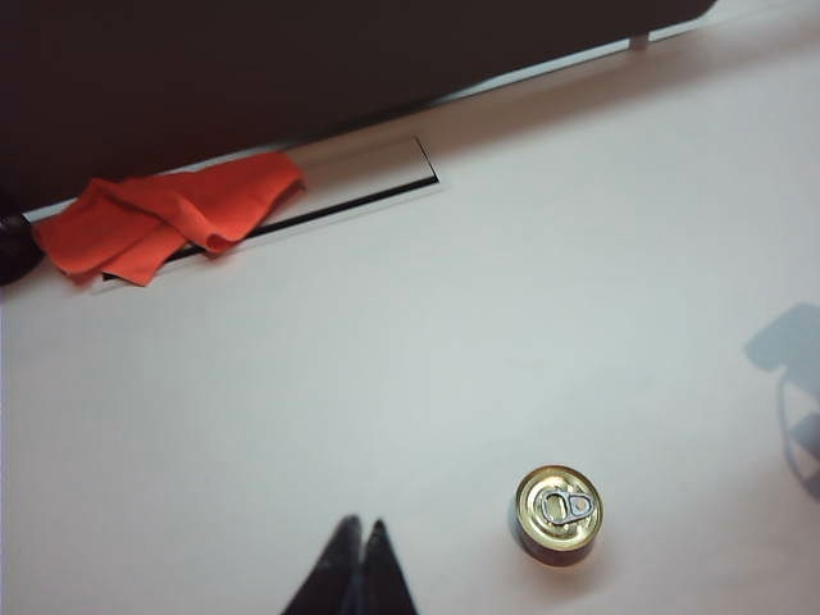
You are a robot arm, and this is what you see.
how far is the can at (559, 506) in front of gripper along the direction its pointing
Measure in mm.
Still 178mm.
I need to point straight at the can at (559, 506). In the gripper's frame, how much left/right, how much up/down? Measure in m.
The gripper should go 0.088m right and 0.187m down.
